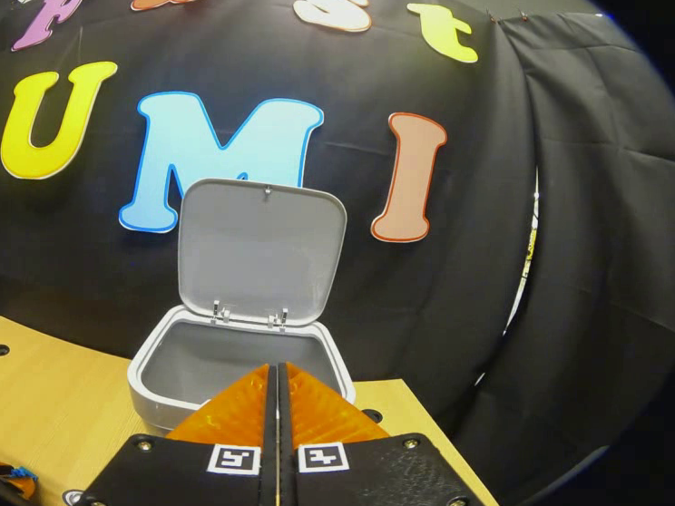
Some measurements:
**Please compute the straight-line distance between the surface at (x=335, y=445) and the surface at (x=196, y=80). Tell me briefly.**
Best guess: 58.7 cm.

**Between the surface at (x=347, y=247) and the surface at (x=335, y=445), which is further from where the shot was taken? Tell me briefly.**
The surface at (x=347, y=247) is farther.

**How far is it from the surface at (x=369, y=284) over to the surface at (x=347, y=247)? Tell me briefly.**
I get 10.7 cm.

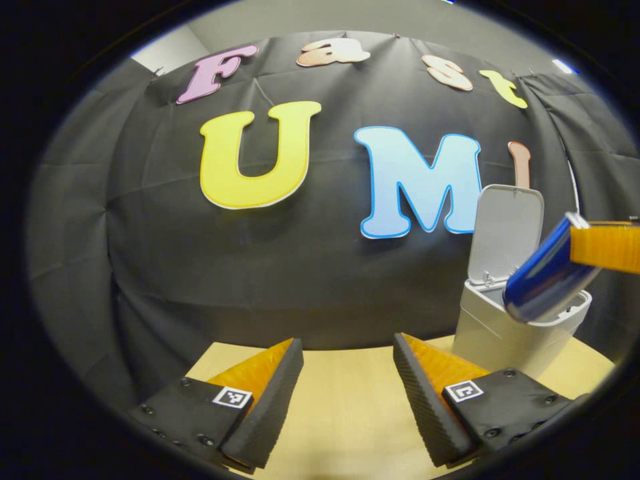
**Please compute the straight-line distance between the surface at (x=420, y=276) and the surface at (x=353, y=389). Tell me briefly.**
Best guess: 35.3 cm.

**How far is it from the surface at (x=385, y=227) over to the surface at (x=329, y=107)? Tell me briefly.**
I get 37.6 cm.

